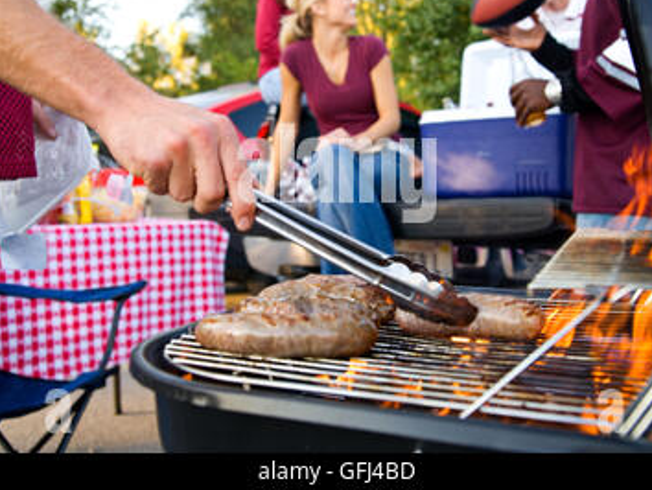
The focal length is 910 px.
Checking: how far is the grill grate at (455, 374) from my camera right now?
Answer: 0.892 m.
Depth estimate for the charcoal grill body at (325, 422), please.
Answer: 0.779 m.
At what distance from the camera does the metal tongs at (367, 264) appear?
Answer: 0.911 m.
